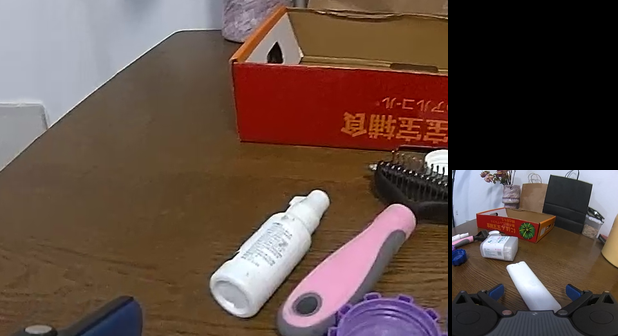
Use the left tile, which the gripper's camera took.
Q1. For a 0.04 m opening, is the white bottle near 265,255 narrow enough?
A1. yes

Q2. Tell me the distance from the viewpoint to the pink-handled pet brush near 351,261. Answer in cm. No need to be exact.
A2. 24

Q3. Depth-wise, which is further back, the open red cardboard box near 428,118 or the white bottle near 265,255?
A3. open red cardboard box

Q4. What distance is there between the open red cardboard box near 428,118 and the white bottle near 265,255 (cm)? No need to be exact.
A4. 19

